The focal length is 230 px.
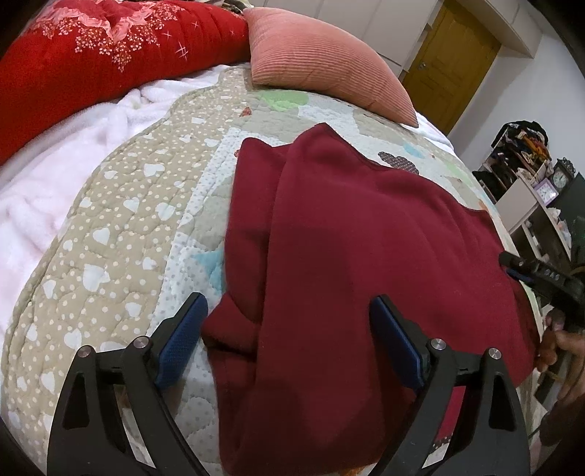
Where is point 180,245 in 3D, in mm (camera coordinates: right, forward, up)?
(-64, 122, -4)

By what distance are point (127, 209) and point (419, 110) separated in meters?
3.090

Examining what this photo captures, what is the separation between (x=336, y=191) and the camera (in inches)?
6.11

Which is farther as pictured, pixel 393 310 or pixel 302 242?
pixel 302 242

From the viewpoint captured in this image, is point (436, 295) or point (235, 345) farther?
point (436, 295)

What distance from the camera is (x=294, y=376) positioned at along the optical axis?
8.1cm

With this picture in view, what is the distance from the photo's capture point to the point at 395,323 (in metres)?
0.086

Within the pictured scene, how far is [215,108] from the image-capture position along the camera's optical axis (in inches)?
9.54

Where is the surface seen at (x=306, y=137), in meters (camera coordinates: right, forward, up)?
(0.015, 0.180, 0.088)

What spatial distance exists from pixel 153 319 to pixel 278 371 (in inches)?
2.59

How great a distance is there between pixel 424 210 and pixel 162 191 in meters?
0.221

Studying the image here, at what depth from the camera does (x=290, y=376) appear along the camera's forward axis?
0.081 meters

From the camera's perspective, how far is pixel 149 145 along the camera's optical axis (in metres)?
0.162

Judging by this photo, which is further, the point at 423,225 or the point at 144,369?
the point at 423,225

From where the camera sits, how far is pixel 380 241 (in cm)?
14.1

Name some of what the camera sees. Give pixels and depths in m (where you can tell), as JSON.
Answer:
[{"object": "dark maroon fleece garment", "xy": [351, 249], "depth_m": 0.129}, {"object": "salmon ribbed cushion", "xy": [322, 62], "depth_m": 0.295}, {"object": "bright red embroidered quilt", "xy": [91, 51]}, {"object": "heart-patterned quilted bedspread", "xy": [121, 220], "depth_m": 0.114}]

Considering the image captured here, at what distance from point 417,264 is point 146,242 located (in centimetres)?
17.4

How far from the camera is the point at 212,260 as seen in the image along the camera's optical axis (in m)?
0.124
